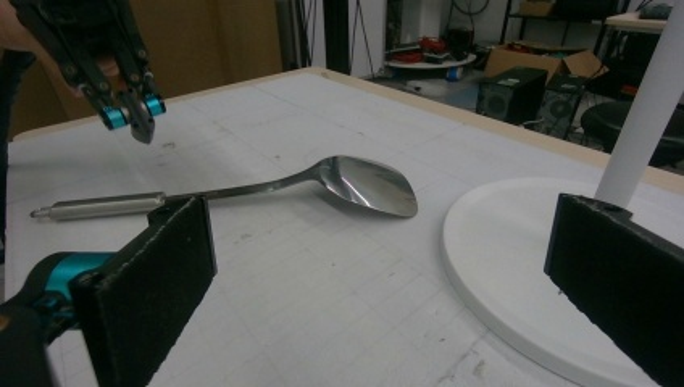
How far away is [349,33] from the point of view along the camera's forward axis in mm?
1525

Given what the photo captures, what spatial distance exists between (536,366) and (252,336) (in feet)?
0.54

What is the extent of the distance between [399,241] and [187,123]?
15.41 inches

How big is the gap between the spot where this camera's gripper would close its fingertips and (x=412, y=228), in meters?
0.20

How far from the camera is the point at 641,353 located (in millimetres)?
68

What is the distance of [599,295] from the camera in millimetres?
77

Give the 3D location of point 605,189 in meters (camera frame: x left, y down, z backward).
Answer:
(-0.169, -0.002, -0.224)

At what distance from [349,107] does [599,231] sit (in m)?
0.50

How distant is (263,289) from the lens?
0.817 ft

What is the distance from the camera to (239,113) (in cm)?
54.9

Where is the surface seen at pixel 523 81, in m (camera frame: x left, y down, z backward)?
(-0.838, -0.516, -1.612)

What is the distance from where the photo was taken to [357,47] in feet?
8.05

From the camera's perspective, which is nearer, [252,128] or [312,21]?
[252,128]

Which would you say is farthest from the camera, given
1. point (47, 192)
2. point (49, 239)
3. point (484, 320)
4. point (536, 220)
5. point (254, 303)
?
point (47, 192)

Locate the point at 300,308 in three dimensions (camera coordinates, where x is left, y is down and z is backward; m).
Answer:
(0.028, 0.077, -0.233)

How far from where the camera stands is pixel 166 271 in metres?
0.07

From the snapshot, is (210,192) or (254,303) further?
(210,192)

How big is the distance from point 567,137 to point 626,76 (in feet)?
4.09

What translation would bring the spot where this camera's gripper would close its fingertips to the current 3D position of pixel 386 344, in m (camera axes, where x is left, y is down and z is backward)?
(-0.018, 0.084, -0.097)

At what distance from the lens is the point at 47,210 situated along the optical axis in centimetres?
33.2

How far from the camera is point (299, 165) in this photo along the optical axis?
401mm

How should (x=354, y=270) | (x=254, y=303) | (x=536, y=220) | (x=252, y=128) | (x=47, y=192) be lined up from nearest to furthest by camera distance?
1. (x=254, y=303)
2. (x=354, y=270)
3. (x=536, y=220)
4. (x=47, y=192)
5. (x=252, y=128)

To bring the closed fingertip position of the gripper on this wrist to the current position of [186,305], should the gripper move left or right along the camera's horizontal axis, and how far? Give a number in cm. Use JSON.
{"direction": "left", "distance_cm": 4.2}

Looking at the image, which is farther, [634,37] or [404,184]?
[634,37]

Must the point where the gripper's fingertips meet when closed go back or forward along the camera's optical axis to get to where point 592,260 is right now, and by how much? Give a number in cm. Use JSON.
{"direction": "back", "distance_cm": 3.4}

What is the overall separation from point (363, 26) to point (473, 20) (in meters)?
1.41

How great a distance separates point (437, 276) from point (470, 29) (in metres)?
3.35
